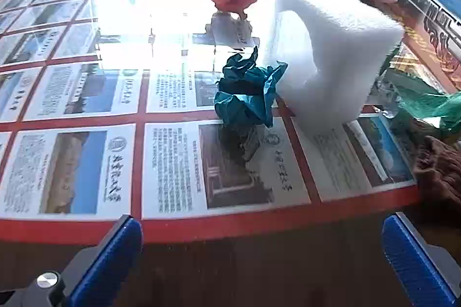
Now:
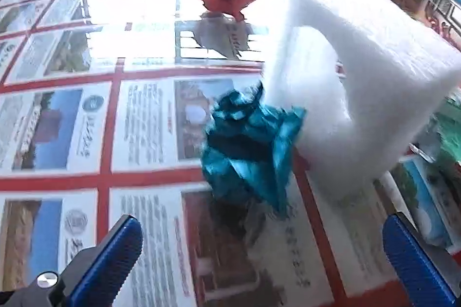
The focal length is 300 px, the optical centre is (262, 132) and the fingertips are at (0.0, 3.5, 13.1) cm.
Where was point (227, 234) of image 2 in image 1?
[231, 153]
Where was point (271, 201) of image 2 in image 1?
[263, 118]
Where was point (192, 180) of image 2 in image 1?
[207, 118]
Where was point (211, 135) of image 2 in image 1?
[221, 82]
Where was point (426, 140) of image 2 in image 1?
[389, 106]
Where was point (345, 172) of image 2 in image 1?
[318, 113]
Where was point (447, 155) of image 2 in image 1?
[406, 113]
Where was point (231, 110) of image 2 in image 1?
[235, 64]
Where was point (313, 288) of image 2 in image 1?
[294, 192]
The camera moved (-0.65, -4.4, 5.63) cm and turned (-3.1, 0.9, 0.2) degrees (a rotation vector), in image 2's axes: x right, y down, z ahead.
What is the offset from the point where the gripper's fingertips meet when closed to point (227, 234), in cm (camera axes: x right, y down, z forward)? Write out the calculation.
Match in image 1: (231, 153)
Lens distortion: small
Corrected for the turn = (231, 153) rotated by (3.1, -0.9, -0.2) degrees = (226, 137)
Parallax in y = 137 - 234 = -97 px
Pixels from centre = 137 - 132 = 5 px
Depth = (focal length * move down - pixels from centre * move ahead) / parallax = (300 * (-4.4) - 5 * 5.63) / (-97) = (-1320 - 28.15) / (-97) = -1348.15 / (-97) = 13.9 cm
Right of the camera ≈ -1.7 cm
Down from the camera ≈ 4.9 cm
From the fingertips = (right, down, depth) - fingertips = (-1.7, 4.9, 13.9) - (0.0, 3.5, 13.1) = (-1.7, 1.4, 0.8) cm
Is that point where the fingertips would close? maybe
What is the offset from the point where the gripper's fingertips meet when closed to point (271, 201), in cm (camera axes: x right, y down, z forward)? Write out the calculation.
Match in image 1: (263, 118)
Lens distortion: small
Corrected for the turn = (263, 118) rotated by (3.1, -0.9, -0.2) degrees = (258, 102)
Parallax in y = 102 - 201 = -99 px
Pixels from centre = 102 - 132 = -30 px
Depth = (focal length * move down - pixels from centre * move ahead) / parallax = (300 * (-4.4) - (-30) * 5.63) / (-99) = (-1320 - (-168.9)) / (-99) = -1151.1 / (-99) = 11.6 cm
Right of the camera = (x - centre x) * depth / focal length = (271 - 262) * 11.6 / 300 = 0.3 cm
Down from the camera = (y - centre y) * depth / focal length = (201 - 132) * 11.6 / 300 = 2.7 cm
From the fingertips = (right, down, depth) - fingertips = (0.3, 2.7, 11.6) - (0.0, 3.5, 13.1) = (0.3, -0.8, -1.5) cm
Is that point where the fingertips would close? maybe
